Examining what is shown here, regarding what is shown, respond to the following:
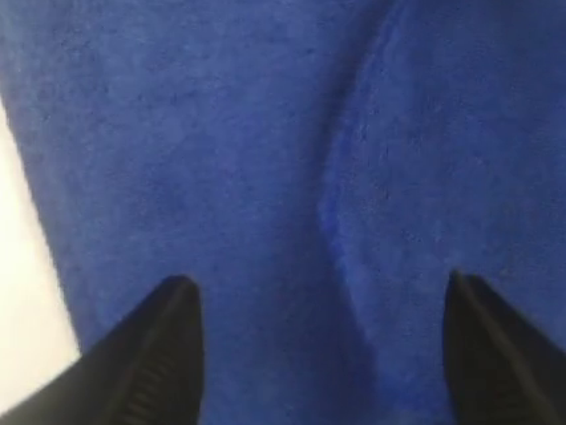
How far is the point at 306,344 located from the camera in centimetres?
15.5

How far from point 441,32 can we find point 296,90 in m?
0.040

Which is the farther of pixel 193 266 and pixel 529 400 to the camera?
pixel 193 266

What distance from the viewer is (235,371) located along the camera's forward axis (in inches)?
5.99

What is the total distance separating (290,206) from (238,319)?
2.8 cm

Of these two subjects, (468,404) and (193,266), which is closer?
(468,404)

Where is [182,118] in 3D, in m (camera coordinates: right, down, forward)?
(-0.022, -0.021, 0.145)

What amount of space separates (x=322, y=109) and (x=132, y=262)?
55 millimetres

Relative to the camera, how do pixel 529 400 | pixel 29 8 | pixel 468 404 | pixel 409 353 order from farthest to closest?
1. pixel 409 353
2. pixel 29 8
3. pixel 468 404
4. pixel 529 400

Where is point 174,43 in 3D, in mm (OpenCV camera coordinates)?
(-24, -38, 143)

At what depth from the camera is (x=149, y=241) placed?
0.146 metres

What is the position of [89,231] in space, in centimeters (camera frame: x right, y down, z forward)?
(-4.2, 0.4, 14.5)

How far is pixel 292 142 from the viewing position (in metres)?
0.152

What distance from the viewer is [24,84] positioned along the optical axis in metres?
0.141

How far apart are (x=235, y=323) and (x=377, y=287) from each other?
35 mm

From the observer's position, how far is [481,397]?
0.098 metres

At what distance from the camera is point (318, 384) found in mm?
156

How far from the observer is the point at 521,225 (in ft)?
0.545

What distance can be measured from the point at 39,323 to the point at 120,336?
0.067 metres

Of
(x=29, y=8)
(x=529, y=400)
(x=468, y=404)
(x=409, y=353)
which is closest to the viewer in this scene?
(x=529, y=400)

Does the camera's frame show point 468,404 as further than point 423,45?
No

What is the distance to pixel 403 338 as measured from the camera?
161 millimetres
